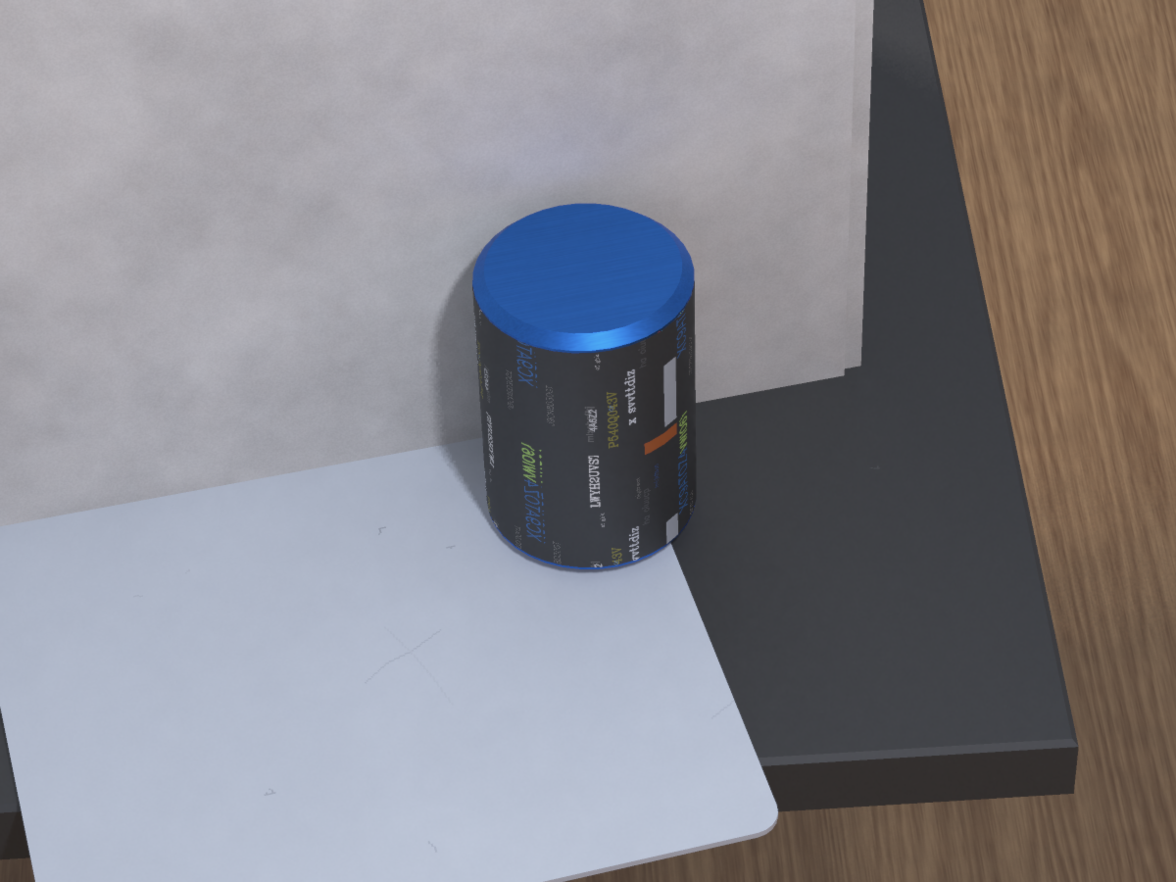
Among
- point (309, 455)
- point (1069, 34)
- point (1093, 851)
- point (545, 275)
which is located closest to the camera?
point (545, 275)

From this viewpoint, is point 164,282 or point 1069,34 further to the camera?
point 1069,34

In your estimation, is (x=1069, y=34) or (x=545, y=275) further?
(x=1069, y=34)

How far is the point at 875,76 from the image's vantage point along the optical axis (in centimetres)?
143.1

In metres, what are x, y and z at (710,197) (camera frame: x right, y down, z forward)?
(0.043, -0.084, 1.230)

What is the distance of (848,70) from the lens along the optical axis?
1.206 meters

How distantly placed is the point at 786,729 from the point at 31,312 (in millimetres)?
289

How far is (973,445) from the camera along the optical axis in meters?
1.276

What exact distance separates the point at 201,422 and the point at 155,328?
1.90 inches

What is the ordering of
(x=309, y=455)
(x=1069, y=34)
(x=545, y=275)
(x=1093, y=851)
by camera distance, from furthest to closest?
(x=1069, y=34) → (x=1093, y=851) → (x=309, y=455) → (x=545, y=275)

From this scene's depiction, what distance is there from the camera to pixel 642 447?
3.917ft

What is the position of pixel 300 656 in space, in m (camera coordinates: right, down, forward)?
(-0.098, 0.073, 1.207)

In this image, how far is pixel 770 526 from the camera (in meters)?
1.249

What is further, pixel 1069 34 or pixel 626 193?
pixel 1069 34

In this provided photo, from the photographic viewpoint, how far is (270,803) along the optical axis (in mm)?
1160

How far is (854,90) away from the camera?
121.8 centimetres

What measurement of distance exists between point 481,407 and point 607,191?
8.5 cm

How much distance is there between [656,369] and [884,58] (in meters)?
0.312

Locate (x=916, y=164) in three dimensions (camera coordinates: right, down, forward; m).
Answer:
(0.129, -0.108, 1.391)

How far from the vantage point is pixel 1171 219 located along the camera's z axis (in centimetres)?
266.8

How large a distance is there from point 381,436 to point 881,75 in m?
0.290

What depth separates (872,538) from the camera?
1243mm

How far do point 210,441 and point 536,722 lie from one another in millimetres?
165
